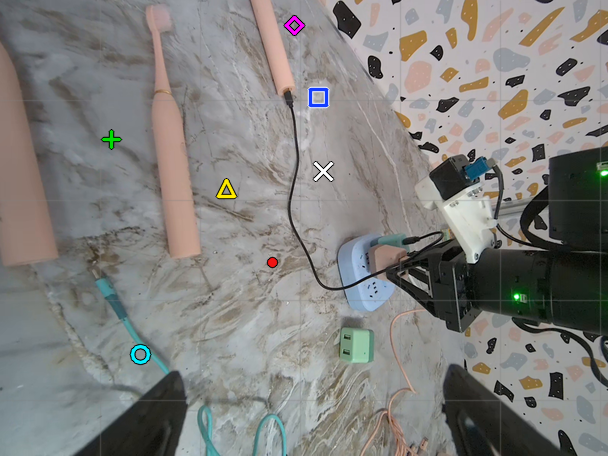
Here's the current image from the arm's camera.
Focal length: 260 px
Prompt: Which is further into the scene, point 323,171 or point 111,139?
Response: Point 323,171

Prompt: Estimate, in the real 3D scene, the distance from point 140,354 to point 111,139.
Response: 16.4 cm

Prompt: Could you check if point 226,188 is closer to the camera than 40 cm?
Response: Yes

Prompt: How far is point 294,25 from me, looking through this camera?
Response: 38.3 cm

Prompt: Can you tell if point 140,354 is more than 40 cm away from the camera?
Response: No

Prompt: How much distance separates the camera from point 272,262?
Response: 29.5 cm

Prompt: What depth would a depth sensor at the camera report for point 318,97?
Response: 39.5 cm

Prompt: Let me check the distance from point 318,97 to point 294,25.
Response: 9.8 cm

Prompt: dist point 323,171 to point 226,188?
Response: 15.8 cm

